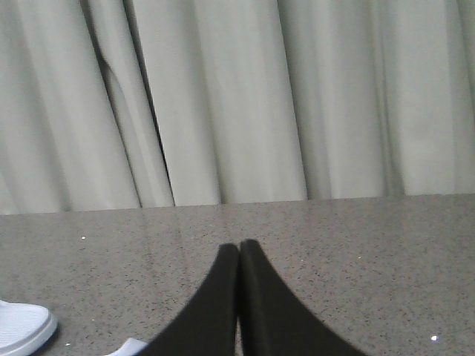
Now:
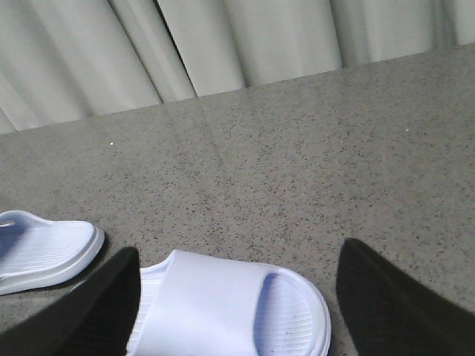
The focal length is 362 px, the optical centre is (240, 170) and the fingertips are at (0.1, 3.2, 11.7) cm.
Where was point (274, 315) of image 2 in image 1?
out of view
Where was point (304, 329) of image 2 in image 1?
out of view
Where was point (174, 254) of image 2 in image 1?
[128, 342]
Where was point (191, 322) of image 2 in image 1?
out of view
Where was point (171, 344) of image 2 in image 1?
out of view
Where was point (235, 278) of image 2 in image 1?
out of view
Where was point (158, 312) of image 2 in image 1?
out of view
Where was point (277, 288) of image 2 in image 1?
out of view
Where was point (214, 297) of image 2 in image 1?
out of view
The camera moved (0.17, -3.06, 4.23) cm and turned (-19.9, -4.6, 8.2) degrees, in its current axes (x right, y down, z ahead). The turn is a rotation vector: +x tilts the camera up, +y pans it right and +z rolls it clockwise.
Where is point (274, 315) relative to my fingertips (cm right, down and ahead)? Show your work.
Same point in image 1: out of view, so can't triangulate
Depth by eye ≈ 27.5 cm
Right of the camera = (x - centre x) * depth / focal length = (274 - 240) * 27.5 / 362 = 2.6 cm
Down from the camera = (y - centre y) * depth / focal length = (315 - 170) * 27.5 / 362 = 11.0 cm
Offset = (right, down, depth) - fingertips = (2.6, 11.0, 27.5) - (0.1, 3.2, 11.7) = (2.5, 7.8, 15.8) cm
Is that point where the fingertips would close? no
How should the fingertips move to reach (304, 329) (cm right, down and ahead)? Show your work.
Same point in image 1: out of view, so can't triangulate
Depth by eye ≈ 25.4 cm
Right of the camera ≈ 4.5 cm
Down from the camera ≈ 11.0 cm
Offset = (right, down, depth) - fingertips = (4.5, 11.0, 25.4) - (0.1, 3.2, 11.7) = (4.4, 7.8, 13.7) cm
Is that point where the fingertips would close? no
